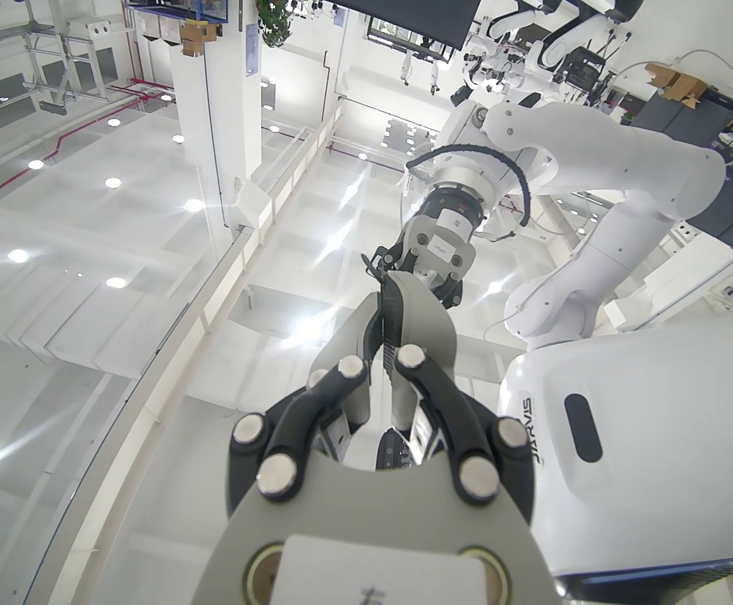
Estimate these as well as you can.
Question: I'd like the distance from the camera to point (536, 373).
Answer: About 14.2 inches

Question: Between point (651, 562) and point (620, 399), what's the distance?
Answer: About 5.8 inches

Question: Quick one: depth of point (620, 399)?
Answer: About 11.1 inches

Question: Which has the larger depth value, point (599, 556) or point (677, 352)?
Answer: Point (677, 352)

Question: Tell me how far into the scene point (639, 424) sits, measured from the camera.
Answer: About 10.2 inches

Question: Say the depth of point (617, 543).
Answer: About 8.9 inches

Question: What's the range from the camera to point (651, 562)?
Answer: About 8.2 inches

